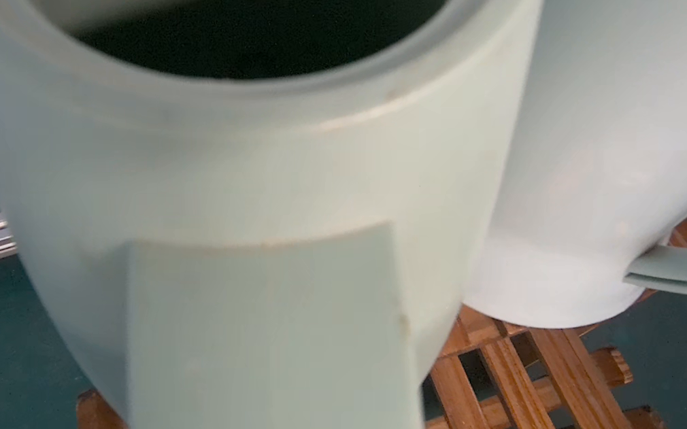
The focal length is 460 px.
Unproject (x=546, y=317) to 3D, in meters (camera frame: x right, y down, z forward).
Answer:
(0.079, 0.037, 0.195)

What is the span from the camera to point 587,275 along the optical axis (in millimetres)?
179

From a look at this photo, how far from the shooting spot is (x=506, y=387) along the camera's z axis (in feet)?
1.080

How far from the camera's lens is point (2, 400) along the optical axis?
0.413 m

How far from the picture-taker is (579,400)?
0.332 meters

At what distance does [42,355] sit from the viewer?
433 mm

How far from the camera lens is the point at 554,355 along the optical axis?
0.341 metres

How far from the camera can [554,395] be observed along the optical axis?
13.21 inches

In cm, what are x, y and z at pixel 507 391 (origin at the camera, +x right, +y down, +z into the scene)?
(10.7, 10.8, 32.8)

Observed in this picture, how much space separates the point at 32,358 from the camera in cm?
43.0

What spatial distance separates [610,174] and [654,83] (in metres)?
0.030

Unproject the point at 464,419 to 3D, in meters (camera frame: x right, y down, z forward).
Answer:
(0.076, 0.122, 0.317)

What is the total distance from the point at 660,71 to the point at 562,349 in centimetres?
27.4

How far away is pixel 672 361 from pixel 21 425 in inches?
24.84

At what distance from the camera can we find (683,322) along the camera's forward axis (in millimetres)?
527
